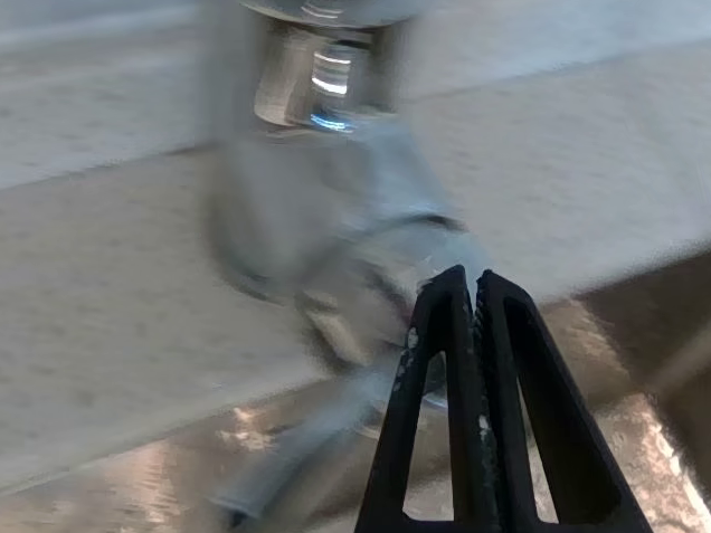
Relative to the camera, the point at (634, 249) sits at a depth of 318 millimetres.
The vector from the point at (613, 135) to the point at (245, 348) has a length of 206 millimetres.
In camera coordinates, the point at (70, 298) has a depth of 254 millimetres.
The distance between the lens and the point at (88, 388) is 240 millimetres.
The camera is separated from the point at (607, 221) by 322 millimetres.
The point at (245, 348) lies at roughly 259 millimetres from the camera.
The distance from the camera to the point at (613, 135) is 346 millimetres.
